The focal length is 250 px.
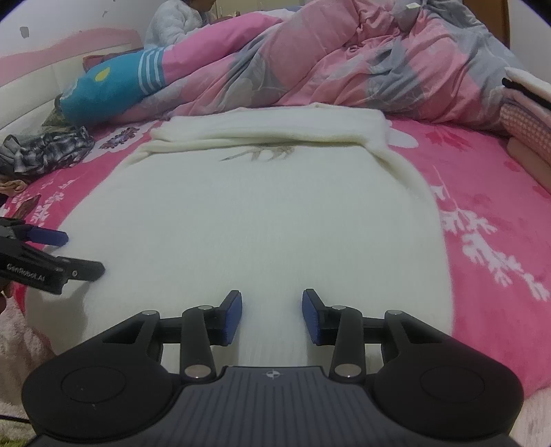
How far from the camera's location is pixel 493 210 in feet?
0.704

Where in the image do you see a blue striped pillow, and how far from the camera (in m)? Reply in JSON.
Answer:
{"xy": [110, 89], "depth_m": 0.560}

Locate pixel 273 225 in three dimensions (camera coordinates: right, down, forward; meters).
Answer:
(0.000, -0.010, 0.219)

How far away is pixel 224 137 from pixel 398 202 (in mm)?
285

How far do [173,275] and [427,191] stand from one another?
0.781 ft

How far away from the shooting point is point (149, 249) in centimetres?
21.2

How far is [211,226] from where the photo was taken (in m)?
0.227

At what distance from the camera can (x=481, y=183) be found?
0.866 feet

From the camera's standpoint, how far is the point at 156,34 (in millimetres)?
793

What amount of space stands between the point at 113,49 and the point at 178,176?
146.4 cm

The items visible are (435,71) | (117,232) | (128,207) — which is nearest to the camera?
(117,232)

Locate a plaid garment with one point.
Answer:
[44,154]

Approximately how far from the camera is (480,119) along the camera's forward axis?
411mm

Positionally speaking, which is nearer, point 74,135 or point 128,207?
point 128,207

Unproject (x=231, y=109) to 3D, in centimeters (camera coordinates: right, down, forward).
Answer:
(-10.0, -30.4, 55.7)

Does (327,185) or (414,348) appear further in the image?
(327,185)

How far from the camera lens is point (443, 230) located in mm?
181

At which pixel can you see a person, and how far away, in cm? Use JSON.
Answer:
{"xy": [175, 24], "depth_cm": 76.5}

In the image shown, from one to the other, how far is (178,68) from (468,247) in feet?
2.401

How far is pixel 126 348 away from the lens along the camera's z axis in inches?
2.37
